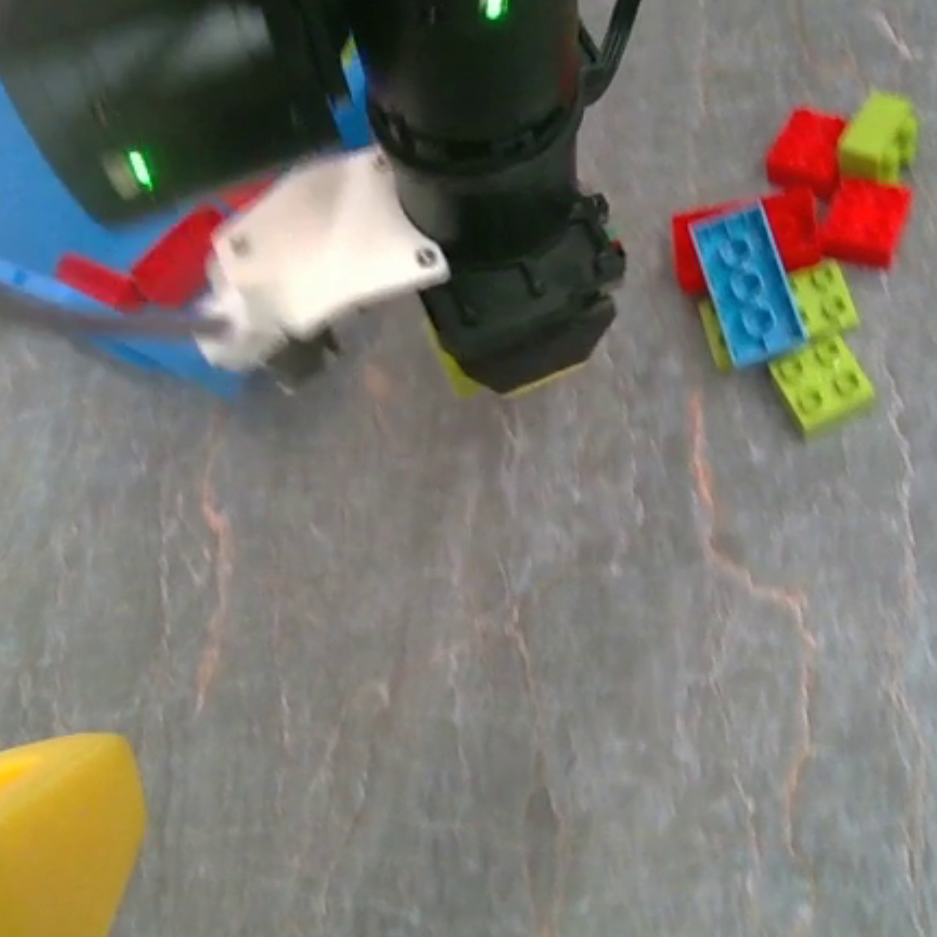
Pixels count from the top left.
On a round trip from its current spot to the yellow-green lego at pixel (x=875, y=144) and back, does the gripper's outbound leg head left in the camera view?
No
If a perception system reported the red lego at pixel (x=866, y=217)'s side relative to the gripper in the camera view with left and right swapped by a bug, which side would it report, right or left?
Left
